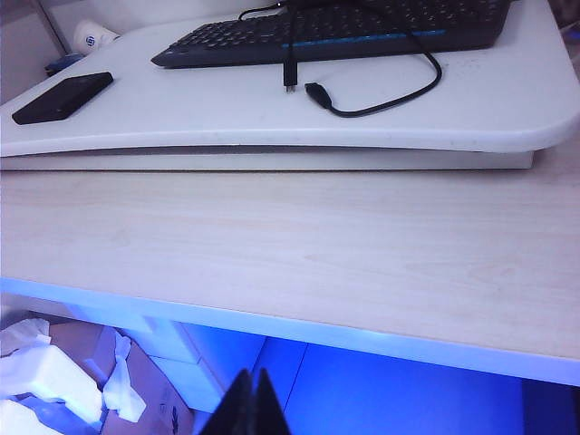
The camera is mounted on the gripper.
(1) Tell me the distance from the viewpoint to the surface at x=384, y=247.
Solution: roughly 31 centimetres
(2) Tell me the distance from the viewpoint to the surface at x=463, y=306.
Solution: roughly 26 centimetres
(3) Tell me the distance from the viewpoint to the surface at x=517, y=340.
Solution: roughly 23 centimetres
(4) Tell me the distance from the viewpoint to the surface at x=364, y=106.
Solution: roughly 37 centimetres
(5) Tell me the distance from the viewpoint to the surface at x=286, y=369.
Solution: roughly 109 centimetres
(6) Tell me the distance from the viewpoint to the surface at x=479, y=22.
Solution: roughly 40 centimetres
